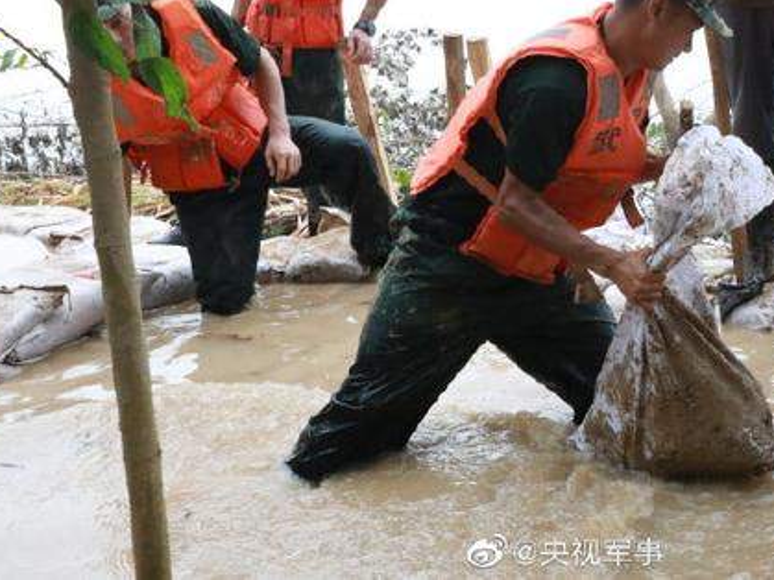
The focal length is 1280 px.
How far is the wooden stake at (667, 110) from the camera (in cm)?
428.1
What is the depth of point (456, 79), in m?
5.359
